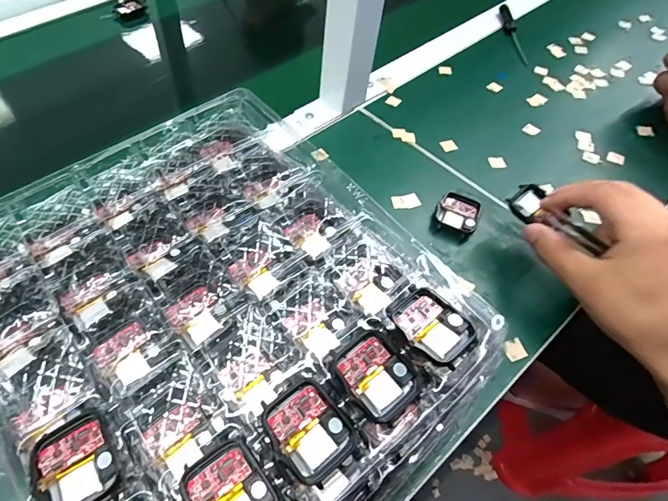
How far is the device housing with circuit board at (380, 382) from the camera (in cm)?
22.5
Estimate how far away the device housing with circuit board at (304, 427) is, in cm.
20.6
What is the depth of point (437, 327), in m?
0.242
